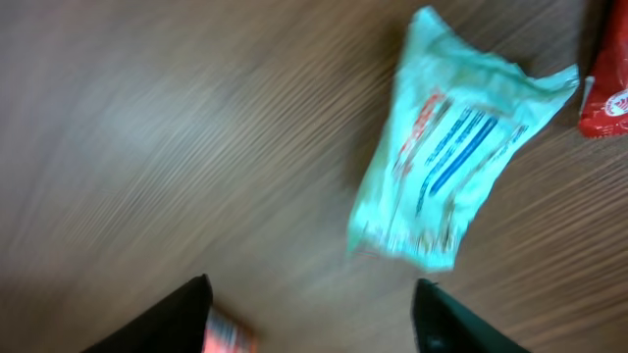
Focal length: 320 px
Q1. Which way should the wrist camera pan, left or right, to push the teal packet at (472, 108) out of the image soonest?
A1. left

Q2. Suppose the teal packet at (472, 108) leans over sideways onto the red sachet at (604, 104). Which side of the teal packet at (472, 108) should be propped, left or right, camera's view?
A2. right

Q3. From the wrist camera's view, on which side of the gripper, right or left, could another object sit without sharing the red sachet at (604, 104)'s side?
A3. left

